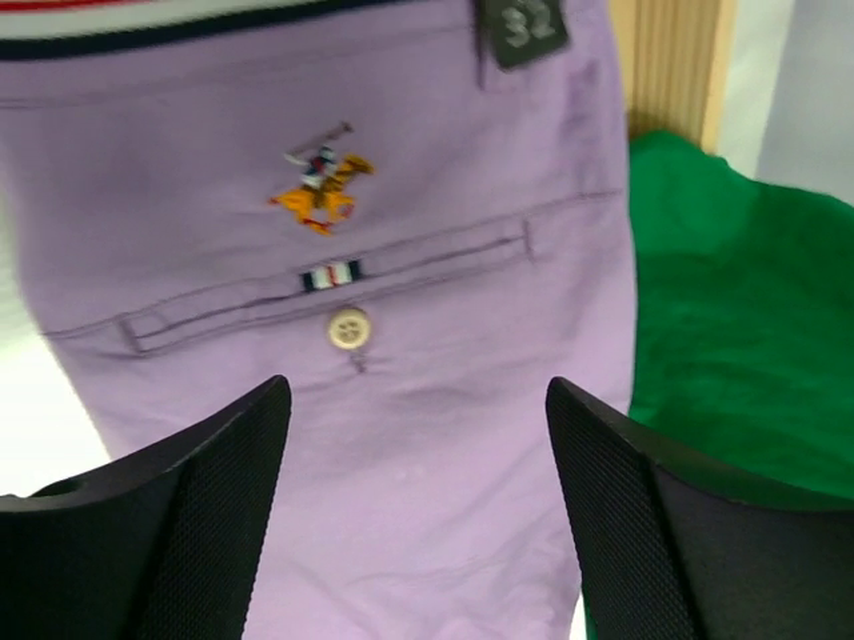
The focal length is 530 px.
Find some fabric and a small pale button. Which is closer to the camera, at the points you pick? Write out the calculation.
Fabric: at (174, 216), depth ≈ 14.6 cm
Small pale button: at (351, 323), depth ≈ 18.2 cm
Depths: 14.6 < 18.2
Answer: fabric
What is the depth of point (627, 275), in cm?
19.1
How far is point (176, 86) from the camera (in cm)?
13.1
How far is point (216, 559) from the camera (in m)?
0.094
